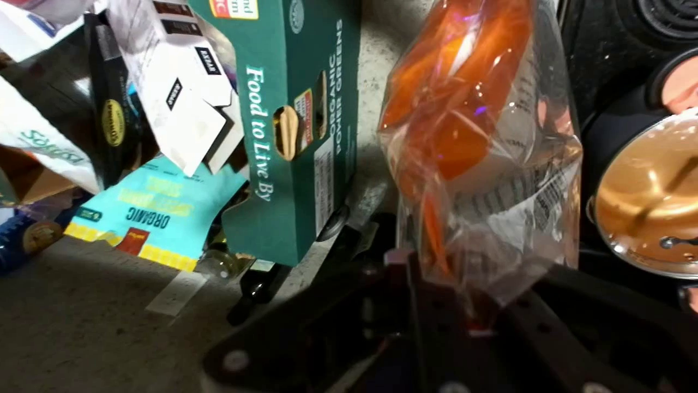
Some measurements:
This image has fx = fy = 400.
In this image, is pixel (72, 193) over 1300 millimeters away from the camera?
nope

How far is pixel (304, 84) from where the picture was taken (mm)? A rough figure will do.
458 millimeters

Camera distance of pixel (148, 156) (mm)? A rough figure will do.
703 millimeters

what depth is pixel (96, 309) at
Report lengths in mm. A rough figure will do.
752 millimeters

